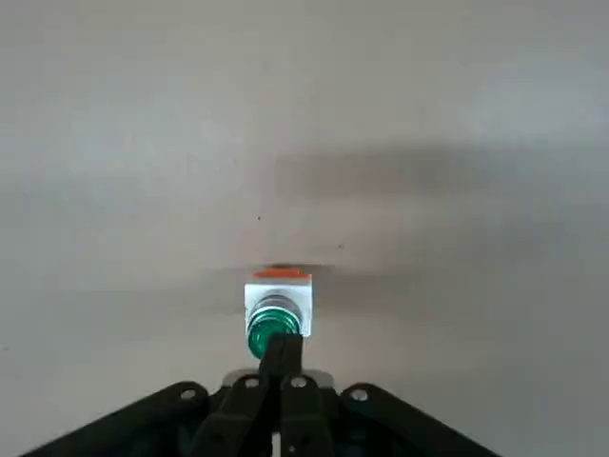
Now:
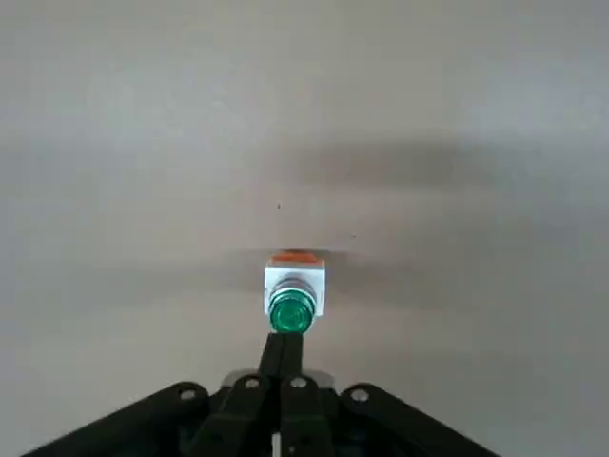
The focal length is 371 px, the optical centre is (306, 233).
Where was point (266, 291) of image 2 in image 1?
[247, 311]
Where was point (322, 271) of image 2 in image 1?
[308, 287]
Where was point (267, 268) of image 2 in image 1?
[247, 286]
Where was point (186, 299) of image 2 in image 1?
[165, 324]
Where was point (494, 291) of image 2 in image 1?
[494, 298]
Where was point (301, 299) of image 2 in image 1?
[282, 318]
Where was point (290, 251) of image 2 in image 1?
[274, 267]
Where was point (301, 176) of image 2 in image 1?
[280, 186]
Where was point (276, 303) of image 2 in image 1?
[255, 323]
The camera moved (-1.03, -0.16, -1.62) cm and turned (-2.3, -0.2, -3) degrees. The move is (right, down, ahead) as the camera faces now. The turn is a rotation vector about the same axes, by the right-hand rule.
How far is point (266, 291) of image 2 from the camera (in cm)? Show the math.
Match in image 1: (247, 311)
Lens distortion: small
With the camera's turn undone = (247, 311) rotated by (2.3, 0.2, 3) degrees = (245, 292)
Disparity in x = 245 − 266 = -21 px
Pixels from centre = 245 − 306 = -61 px
Depth = (focal length × move right − pixels from centre × move ahead) / disparity = (371 × (-1.03) − (-61) × (-1.62)) / (-21) = (-382.13 − 98.82) / (-21) = -480.95 / (-21) = 22.9 cm
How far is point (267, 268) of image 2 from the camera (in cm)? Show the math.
Match in image 1: (247, 286)
Lens distortion: small
With the camera's turn undone = (247, 286) rotated by (2.3, 0.2, 3) degrees = (246, 268)
Disparity in x = 246 − 267 = -21 px
Pixels from centre = 246 − 306 = -60 px
Depth = (focal length × move right − pixels from centre × move ahead) / disparity = (371 × (-1.03) − (-60) × (-1.62)) / (-21) = (-382.13 − 97.2) / (-21) = -479.33 / (-21) = 22.8 cm
